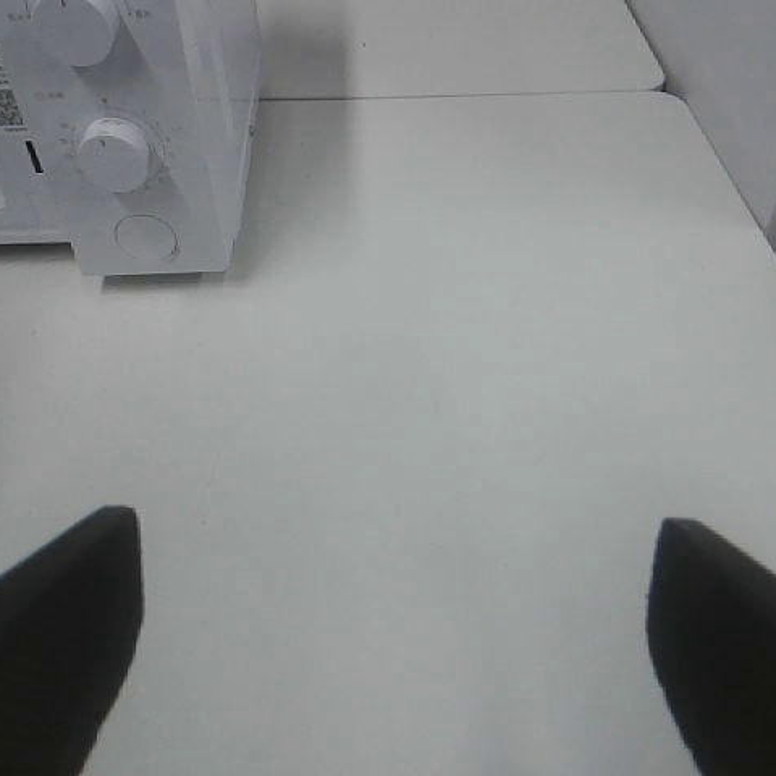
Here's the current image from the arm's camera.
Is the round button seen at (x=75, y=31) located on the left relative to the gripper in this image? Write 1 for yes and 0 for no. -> 1
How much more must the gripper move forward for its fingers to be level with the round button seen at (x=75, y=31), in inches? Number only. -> 12.4
